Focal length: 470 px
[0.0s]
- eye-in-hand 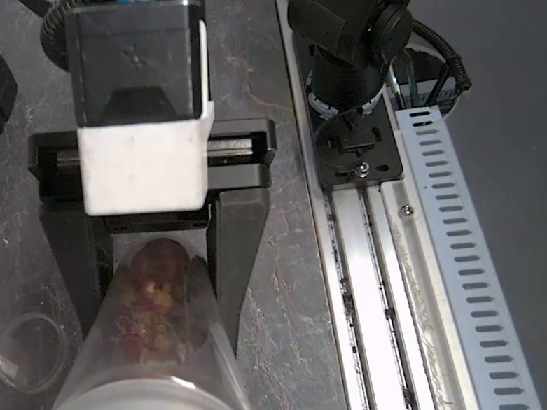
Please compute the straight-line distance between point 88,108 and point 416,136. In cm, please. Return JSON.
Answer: {"estimate_cm": 42.4}
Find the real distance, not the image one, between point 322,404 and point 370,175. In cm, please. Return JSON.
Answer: {"estimate_cm": 19.5}
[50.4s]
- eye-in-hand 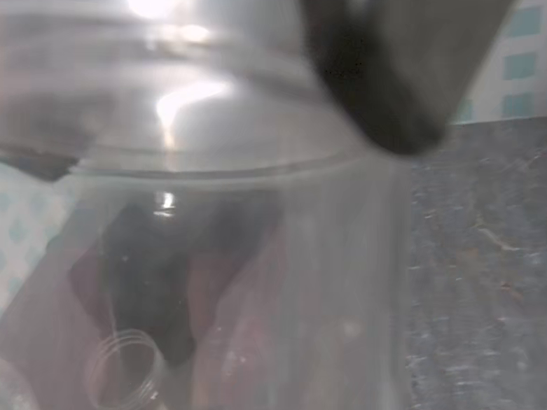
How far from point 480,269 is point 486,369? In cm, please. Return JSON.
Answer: {"estimate_cm": 10.5}
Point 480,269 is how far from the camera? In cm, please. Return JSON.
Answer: {"estimate_cm": 49.4}
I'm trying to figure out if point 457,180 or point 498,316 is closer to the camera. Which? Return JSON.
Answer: {"estimate": "point 498,316"}
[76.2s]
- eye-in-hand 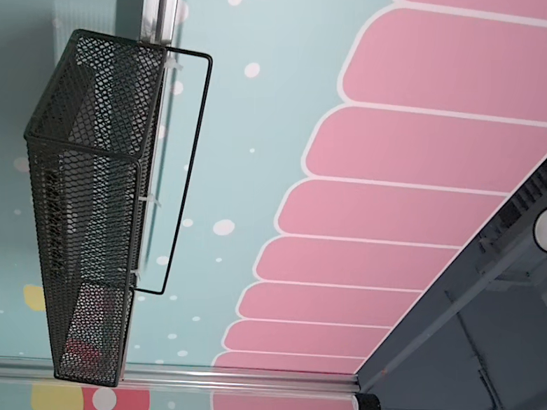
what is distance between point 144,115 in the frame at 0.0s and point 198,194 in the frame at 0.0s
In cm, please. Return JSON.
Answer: {"estimate_cm": 2.2}
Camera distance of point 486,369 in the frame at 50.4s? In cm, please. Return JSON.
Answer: {"estimate_cm": 41.4}
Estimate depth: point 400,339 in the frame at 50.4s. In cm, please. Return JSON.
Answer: {"estimate_cm": 44.1}
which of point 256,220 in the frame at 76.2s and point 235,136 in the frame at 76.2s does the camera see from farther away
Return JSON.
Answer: {"estimate": "point 256,220 in the frame at 76.2s"}
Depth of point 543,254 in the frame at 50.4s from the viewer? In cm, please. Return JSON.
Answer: {"estimate_cm": 49.4}
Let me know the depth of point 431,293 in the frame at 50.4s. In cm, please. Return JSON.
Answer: {"estimate_cm": 48.0}
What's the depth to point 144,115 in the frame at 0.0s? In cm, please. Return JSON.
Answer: {"estimate_cm": 10.9}
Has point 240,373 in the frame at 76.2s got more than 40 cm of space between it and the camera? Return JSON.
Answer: {"estimate": true}
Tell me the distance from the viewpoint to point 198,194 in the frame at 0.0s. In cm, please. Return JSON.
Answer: {"estimate_cm": 11.5}
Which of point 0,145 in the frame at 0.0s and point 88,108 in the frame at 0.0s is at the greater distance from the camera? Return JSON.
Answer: {"estimate": "point 0,145 in the frame at 0.0s"}
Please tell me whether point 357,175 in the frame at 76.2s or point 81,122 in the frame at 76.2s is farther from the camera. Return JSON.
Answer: {"estimate": "point 357,175 in the frame at 76.2s"}
